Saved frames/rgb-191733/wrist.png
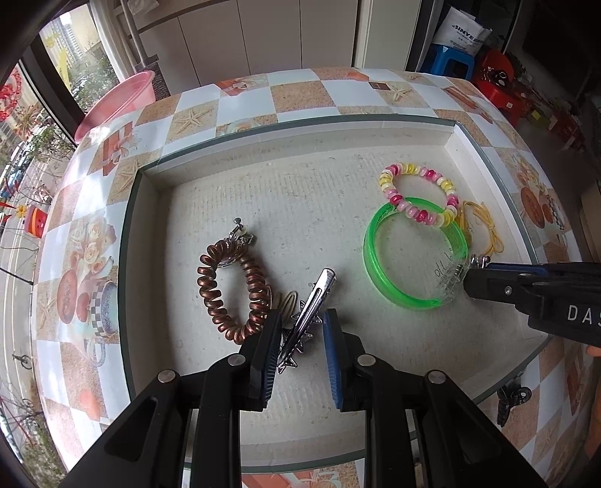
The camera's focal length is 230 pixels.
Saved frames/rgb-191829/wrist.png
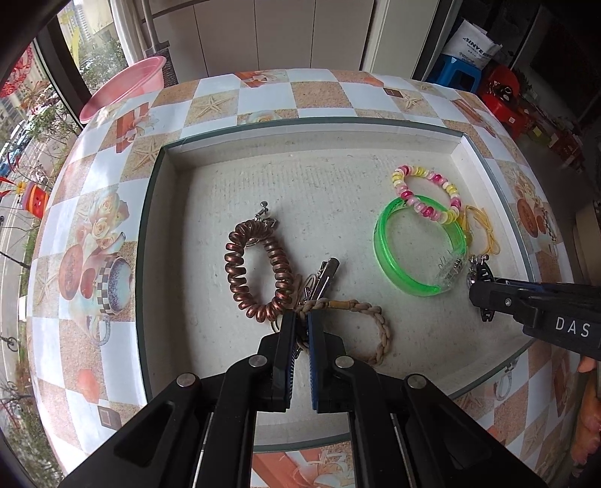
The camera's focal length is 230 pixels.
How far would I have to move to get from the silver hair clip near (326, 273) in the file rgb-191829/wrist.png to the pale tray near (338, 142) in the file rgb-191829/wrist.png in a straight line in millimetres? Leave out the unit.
119

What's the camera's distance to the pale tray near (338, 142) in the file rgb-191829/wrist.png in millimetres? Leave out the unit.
183

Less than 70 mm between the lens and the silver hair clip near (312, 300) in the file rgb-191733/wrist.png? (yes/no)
No.

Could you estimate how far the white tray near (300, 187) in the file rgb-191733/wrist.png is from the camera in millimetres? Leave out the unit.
166

